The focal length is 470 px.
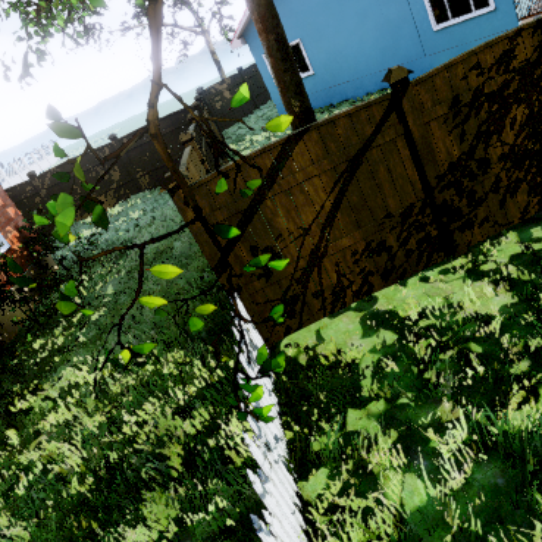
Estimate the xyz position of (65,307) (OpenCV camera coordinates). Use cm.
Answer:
(-109, 17, 272)

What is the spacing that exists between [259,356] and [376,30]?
50.4 feet

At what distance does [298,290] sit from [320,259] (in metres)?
0.50

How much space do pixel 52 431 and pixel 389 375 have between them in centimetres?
449

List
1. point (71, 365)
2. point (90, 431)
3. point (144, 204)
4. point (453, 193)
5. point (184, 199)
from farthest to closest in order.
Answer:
point (144, 204) → point (71, 365) → point (90, 431) → point (453, 193) → point (184, 199)

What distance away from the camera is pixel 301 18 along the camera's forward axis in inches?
640

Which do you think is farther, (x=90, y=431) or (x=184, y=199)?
(x=90, y=431)

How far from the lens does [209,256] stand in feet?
18.4

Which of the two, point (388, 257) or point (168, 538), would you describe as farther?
point (388, 257)

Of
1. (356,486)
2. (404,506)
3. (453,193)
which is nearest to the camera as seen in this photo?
(404,506)

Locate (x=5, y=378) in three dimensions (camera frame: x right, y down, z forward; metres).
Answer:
(-4.46, 1.73, 8.88)

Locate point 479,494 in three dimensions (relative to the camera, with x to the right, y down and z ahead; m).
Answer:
(1.54, 1.61, 3.57)

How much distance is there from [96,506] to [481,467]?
3549 mm

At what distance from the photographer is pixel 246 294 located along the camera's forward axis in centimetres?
587

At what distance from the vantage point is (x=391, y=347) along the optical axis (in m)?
5.25

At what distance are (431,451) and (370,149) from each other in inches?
128

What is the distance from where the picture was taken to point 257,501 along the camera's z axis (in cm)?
450

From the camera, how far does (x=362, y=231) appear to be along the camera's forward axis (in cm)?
582

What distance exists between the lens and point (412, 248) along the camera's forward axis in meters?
6.02

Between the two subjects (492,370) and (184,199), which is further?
(184,199)

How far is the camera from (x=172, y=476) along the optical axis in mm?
4923

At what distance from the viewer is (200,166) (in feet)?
26.3

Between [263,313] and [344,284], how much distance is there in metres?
1.10
